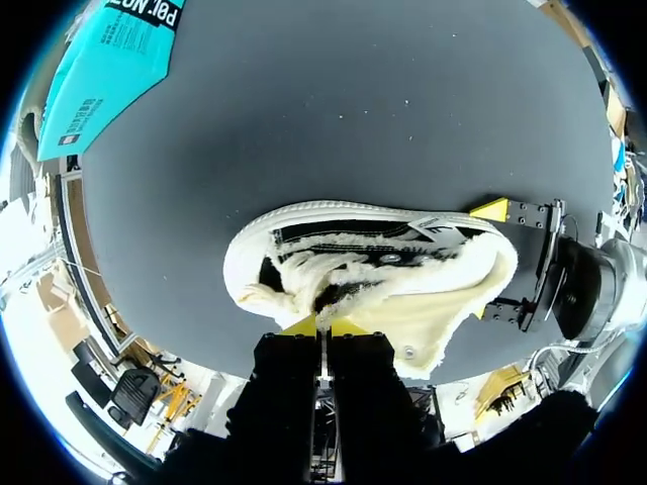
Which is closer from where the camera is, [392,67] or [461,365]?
[392,67]

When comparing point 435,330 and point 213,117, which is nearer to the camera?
point 435,330

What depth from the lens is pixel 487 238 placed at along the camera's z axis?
13.3 cm

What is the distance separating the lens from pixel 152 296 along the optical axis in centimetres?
26.0

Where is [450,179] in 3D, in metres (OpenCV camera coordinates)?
(0.112, -0.052, 0.163)

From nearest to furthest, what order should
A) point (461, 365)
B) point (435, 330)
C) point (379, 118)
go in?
point (435, 330) → point (379, 118) → point (461, 365)

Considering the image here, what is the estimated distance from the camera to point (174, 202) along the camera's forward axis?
20.3cm

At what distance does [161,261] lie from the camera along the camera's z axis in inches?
9.15

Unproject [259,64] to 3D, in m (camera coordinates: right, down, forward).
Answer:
(-0.064, -0.167, 0.149)

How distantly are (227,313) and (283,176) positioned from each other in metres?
0.18

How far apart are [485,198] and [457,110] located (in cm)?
8.8

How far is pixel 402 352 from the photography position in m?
0.12

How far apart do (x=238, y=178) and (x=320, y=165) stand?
8.0 centimetres

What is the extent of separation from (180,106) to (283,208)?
0.18 metres

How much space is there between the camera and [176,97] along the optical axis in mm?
163

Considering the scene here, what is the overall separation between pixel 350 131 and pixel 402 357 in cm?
17.7

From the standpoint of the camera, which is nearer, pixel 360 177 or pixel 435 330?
pixel 435 330

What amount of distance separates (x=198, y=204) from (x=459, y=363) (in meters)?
0.40

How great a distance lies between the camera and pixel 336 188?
18.0 cm

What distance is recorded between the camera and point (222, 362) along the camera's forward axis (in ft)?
0.92

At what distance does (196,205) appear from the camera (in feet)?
0.66

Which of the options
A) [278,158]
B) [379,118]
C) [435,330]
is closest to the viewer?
[435,330]

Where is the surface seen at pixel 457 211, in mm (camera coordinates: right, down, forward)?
(123, -24, 171)
